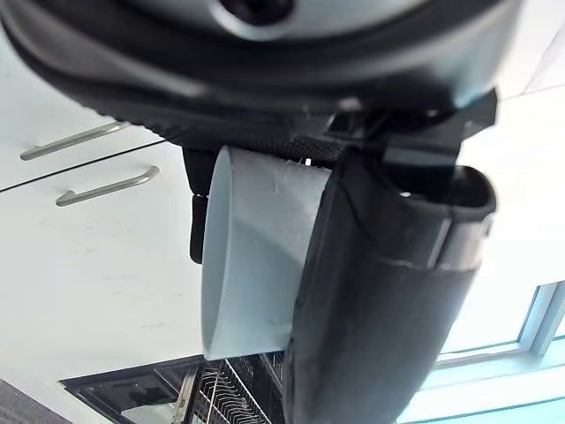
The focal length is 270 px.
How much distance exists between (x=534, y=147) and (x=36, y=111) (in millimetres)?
715

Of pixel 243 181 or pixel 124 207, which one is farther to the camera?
pixel 124 207

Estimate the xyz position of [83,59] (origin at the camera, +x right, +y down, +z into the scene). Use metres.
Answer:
(-0.035, -0.027, 0.045)

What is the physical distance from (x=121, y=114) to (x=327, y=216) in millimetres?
51

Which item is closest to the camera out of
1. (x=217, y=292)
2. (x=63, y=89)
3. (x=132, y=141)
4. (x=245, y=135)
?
(x=63, y=89)

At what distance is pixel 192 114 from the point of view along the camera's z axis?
0.180 feet

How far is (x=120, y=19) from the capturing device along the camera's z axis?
1.60 inches

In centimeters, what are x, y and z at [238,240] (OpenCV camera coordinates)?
(-1.8, 0.6, 8.5)

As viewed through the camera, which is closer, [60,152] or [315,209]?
[315,209]

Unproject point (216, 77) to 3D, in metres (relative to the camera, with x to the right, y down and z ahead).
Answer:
(-0.013, -0.025, 0.046)

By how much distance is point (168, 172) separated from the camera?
32.3 cm

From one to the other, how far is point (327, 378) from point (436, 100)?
69 mm

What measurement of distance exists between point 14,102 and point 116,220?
0.517 ft

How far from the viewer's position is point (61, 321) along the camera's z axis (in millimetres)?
486

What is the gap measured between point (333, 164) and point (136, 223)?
1.126 ft

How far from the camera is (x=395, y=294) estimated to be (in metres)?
0.06

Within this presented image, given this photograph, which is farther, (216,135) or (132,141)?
(132,141)

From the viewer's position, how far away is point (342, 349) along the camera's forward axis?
2.54 inches

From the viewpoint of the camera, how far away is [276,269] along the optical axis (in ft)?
0.29

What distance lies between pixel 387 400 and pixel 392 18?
0.08 metres

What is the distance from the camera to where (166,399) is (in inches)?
25.95

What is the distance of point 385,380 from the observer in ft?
0.21

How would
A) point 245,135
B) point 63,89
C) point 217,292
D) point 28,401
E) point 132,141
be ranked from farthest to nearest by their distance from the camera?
point 28,401 > point 132,141 > point 217,292 > point 245,135 > point 63,89
